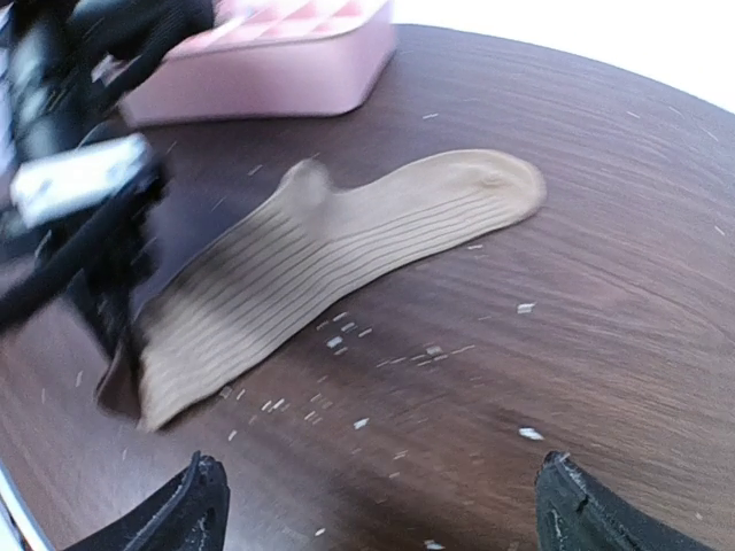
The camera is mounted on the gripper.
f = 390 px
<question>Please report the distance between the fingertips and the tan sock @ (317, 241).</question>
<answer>About 168 millimeters.</answer>
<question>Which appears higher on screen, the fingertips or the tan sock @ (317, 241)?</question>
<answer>The tan sock @ (317, 241).</answer>
